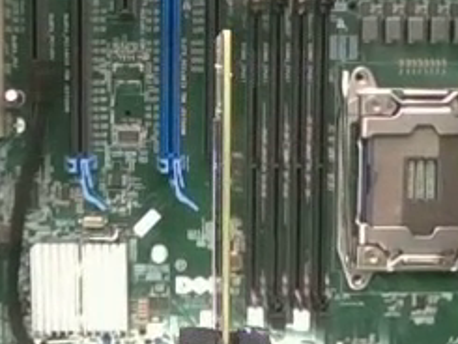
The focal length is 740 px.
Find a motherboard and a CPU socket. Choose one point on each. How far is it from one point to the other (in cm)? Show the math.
Motherboard: at (326, 94), depth ≈ 33.8 cm
CPU socket: at (417, 156), depth ≈ 33.7 cm
Offset across the image ≈ 5.1 cm
Depth offset = 33.8 - 33.7 = 0.1 cm
Straight-line distance = √(offset across the image² + depth offset²) = √(5.1² + 0.1²) = 5.1 cm
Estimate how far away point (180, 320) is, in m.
0.345
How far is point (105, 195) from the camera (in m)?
0.342
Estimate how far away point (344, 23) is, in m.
0.337
